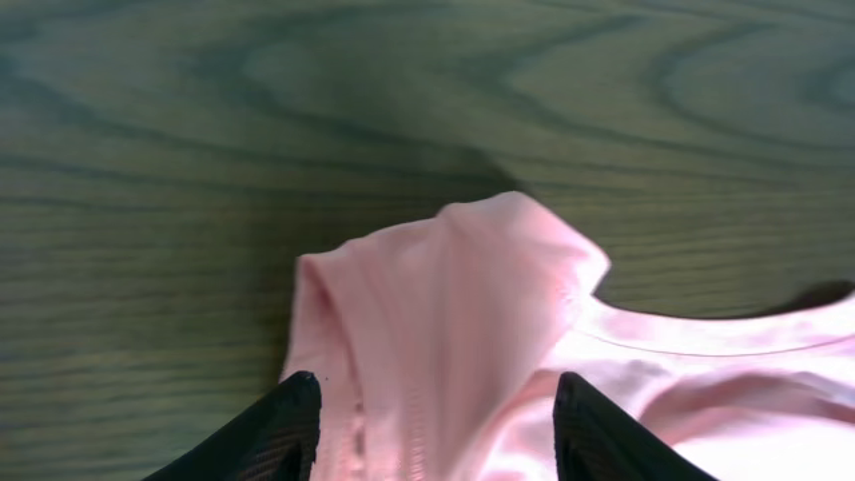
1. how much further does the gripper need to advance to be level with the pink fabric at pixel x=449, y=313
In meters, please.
0.065 meters.
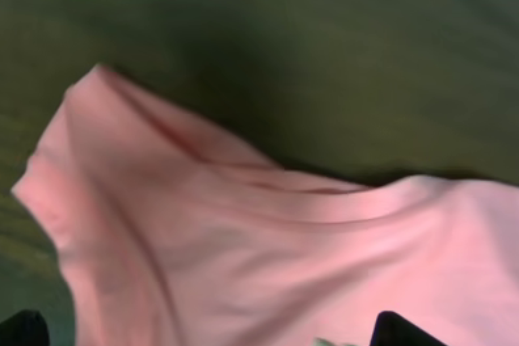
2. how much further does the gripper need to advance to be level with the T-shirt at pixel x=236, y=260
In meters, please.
0.117 meters.
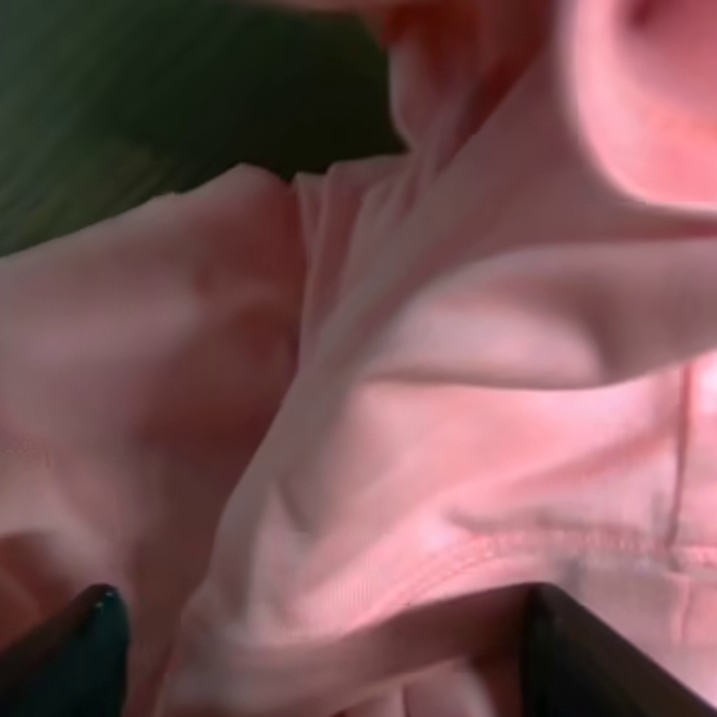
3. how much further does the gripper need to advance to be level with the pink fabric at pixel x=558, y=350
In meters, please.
0.014 meters.
